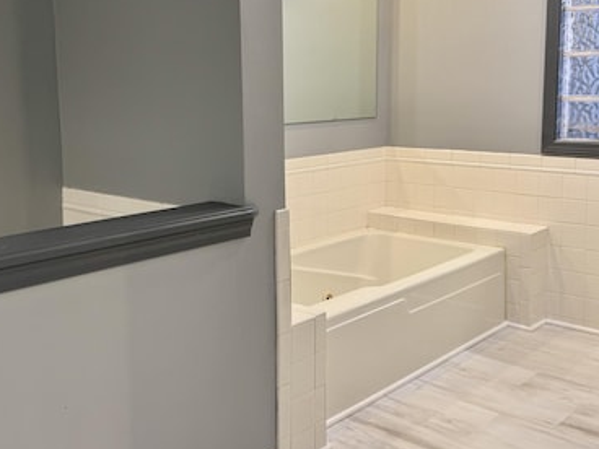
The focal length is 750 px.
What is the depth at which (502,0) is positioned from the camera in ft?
12.1

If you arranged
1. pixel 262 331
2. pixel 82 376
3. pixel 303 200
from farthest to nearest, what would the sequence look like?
1. pixel 303 200
2. pixel 262 331
3. pixel 82 376

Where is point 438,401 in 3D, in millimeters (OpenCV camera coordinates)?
(520, 657, 2859)

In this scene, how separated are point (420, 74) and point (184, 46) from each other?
88.4 inches

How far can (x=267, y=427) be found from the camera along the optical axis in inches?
88.2

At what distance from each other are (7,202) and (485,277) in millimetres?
2119

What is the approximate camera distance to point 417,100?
409 centimetres

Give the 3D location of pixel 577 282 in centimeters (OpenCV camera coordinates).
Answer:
(133, 27, 362)

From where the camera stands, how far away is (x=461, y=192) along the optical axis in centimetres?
398

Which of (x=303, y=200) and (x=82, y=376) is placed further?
(x=303, y=200)

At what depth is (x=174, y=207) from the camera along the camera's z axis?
2.12 meters

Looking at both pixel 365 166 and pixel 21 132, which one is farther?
pixel 365 166

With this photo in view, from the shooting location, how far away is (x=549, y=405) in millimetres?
2808

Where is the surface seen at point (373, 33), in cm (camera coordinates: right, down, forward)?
(40, -104, 402)

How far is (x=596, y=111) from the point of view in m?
3.54

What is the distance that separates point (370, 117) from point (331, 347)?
5.95ft

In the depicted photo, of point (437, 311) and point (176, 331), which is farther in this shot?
point (437, 311)

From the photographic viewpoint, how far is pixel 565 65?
3598mm

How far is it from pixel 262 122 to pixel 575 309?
7.43 feet

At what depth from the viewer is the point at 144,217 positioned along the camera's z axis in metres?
1.89

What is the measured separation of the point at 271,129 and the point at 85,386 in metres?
0.82

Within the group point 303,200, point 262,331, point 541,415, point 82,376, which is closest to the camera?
point 82,376

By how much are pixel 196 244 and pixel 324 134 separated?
2.00 meters
